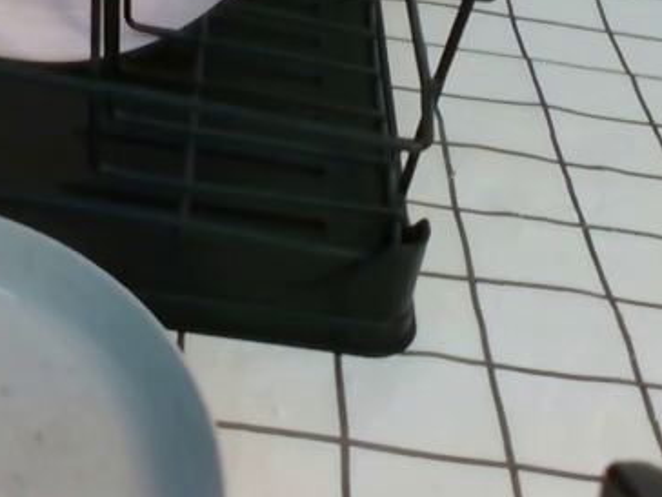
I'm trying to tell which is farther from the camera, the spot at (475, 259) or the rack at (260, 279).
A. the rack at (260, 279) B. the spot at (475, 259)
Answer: B. the spot at (475, 259)
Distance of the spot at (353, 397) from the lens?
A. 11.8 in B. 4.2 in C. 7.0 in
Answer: A. 11.8 in
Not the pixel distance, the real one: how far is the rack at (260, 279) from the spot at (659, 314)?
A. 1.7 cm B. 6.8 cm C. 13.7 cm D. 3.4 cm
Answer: C. 13.7 cm
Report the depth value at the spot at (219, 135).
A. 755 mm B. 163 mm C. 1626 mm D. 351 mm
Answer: D. 351 mm
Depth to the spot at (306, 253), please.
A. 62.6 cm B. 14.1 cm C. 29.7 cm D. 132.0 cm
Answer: C. 29.7 cm
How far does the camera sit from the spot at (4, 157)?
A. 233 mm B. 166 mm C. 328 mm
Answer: C. 328 mm
